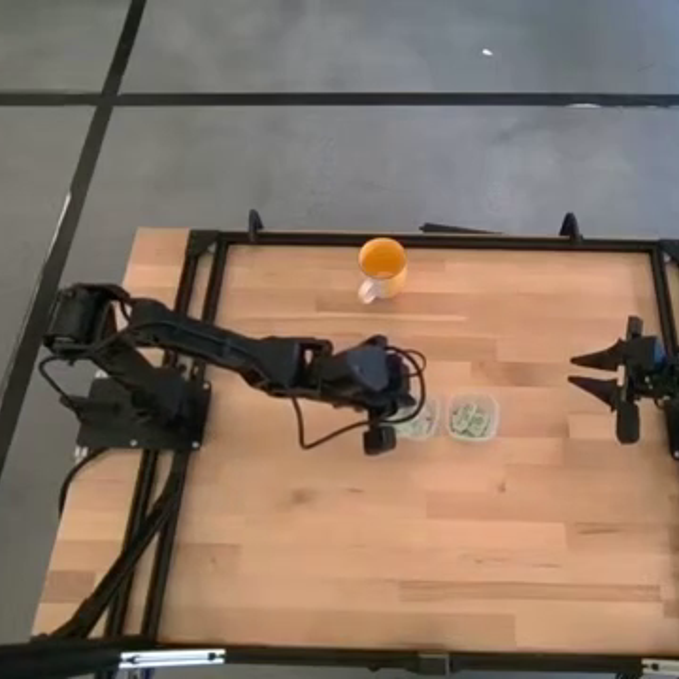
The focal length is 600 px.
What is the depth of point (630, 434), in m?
0.83
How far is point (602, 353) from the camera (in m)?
0.89
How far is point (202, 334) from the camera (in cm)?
73.0
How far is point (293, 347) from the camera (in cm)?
80.4
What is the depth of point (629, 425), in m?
0.81
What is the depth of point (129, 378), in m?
0.82
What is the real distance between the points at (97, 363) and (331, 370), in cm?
29.9
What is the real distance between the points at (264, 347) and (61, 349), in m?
0.23
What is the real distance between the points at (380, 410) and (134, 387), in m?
0.35
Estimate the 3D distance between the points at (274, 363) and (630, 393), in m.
0.50
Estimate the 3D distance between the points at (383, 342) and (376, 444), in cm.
16.0
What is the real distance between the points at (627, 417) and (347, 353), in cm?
38.5
